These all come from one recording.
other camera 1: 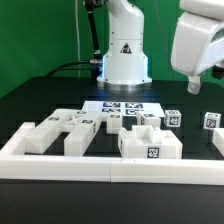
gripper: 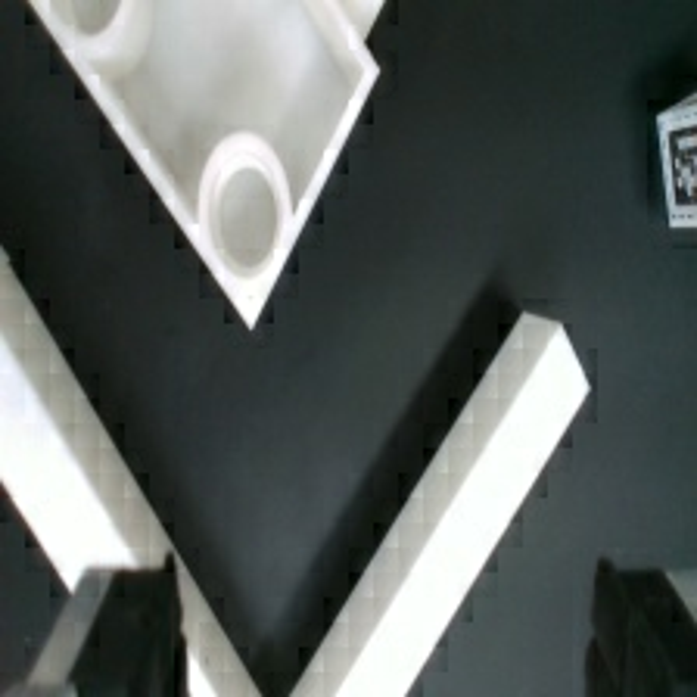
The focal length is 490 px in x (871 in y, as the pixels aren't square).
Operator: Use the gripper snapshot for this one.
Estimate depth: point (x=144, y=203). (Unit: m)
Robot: 0.196 metres
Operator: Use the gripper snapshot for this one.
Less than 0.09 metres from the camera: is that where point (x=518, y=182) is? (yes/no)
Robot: no
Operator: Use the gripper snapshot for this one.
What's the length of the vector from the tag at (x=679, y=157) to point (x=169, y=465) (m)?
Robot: 0.234 metres
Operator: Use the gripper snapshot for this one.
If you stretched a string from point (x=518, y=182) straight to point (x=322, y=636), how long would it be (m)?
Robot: 0.144 metres
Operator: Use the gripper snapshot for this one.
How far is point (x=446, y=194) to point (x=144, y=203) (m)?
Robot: 0.125 metres
